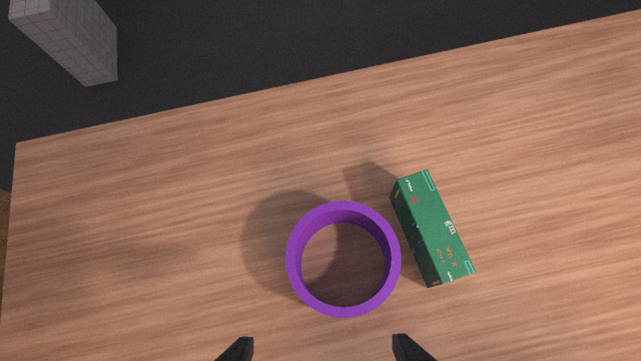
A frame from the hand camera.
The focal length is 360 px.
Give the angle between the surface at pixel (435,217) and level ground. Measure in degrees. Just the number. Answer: 0
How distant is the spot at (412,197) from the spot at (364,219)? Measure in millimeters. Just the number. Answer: 44
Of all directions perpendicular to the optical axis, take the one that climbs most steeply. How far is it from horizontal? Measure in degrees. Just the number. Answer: 20
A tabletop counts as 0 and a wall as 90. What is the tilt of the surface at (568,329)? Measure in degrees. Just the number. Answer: 0
